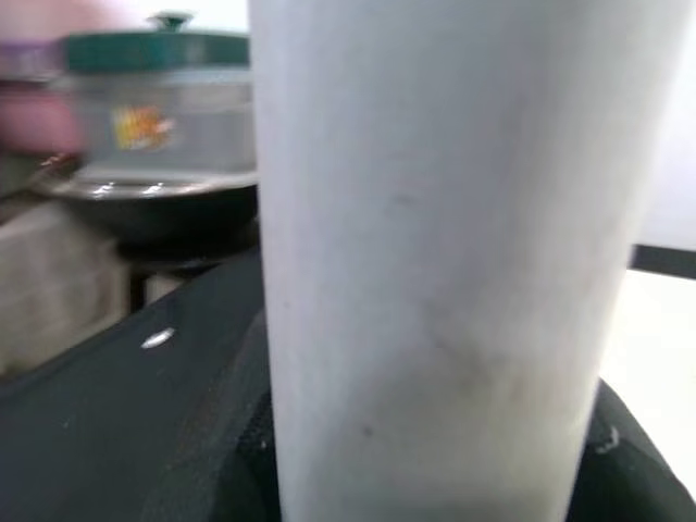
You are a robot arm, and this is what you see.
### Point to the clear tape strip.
This photo doesn't show any clear tape strip.

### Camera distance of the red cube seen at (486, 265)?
I can't spot any red cube.

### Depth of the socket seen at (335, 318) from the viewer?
I don't see any socket in this image.

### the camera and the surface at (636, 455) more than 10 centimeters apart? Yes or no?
no

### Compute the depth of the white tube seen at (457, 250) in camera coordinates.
~4.9 centimeters

